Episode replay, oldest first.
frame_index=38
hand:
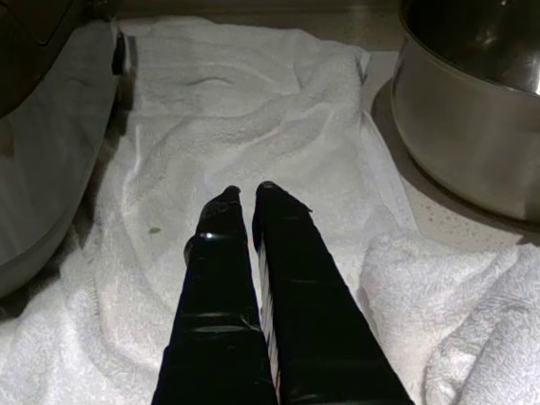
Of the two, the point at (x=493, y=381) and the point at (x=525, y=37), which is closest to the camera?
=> the point at (x=493, y=381)
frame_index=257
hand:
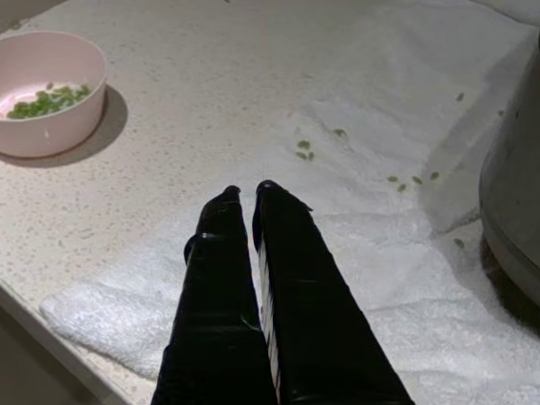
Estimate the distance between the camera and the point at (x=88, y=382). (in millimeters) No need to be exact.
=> 359 millimeters
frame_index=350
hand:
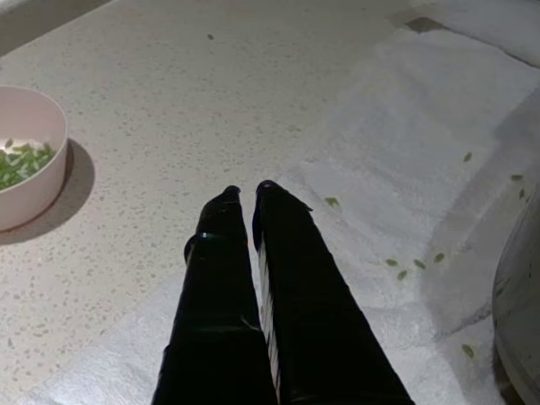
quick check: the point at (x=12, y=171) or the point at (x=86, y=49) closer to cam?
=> the point at (x=12, y=171)
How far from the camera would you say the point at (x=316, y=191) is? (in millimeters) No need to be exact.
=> 438 millimeters
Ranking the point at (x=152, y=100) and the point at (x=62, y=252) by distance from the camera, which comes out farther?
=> the point at (x=152, y=100)
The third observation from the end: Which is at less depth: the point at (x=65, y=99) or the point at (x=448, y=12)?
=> the point at (x=65, y=99)
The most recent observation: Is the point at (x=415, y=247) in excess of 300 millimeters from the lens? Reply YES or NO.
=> YES
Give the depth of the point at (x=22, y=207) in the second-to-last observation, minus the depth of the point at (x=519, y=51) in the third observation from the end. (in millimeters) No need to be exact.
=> -161 millimeters
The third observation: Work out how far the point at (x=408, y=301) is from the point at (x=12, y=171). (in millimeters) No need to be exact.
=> 286 millimeters
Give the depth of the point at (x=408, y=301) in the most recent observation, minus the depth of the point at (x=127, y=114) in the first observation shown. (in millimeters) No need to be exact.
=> -159 millimeters
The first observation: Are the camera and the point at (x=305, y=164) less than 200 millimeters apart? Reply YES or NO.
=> NO
